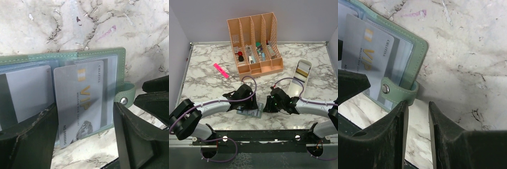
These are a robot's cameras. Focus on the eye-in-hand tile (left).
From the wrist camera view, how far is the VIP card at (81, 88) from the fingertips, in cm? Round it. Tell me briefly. From the end effector fingertips to the VIP card at (81, 88) it is 2 centimeters.
